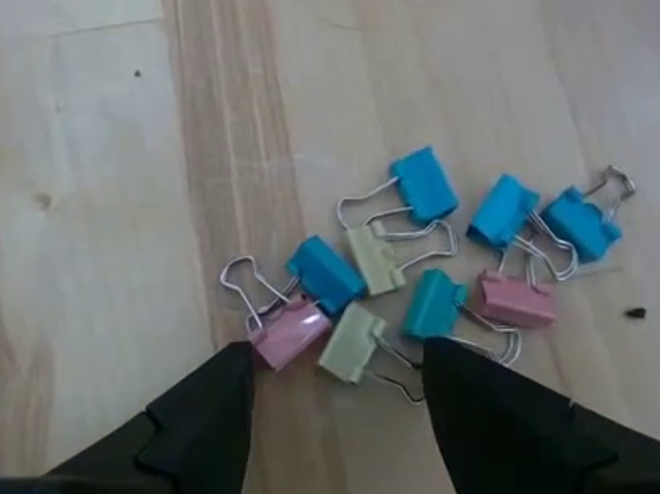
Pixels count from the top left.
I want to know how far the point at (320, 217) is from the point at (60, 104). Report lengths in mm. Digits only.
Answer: 61
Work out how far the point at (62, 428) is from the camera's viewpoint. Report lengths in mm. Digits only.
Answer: 95
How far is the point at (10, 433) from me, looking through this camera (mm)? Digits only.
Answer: 93
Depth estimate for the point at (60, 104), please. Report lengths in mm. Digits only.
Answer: 109
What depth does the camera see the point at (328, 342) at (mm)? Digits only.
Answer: 105
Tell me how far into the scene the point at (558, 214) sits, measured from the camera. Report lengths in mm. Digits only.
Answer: 114
